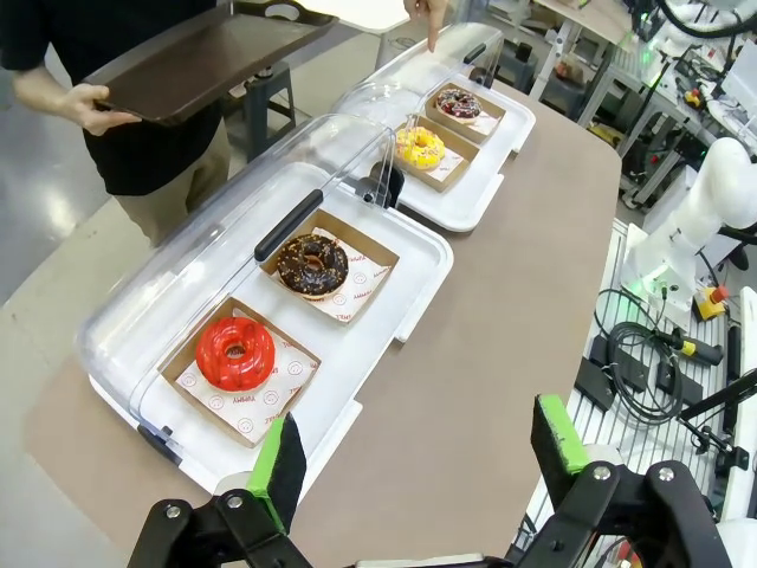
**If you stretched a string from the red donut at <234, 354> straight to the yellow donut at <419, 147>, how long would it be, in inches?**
Around 18.4 in.

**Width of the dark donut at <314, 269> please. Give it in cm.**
About 9.1 cm across.

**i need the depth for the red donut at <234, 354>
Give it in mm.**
489 mm, roughly.

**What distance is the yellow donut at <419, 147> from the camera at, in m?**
Roughly 0.719 m.

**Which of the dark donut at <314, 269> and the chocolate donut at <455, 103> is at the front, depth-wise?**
Pretty sure it's the dark donut.

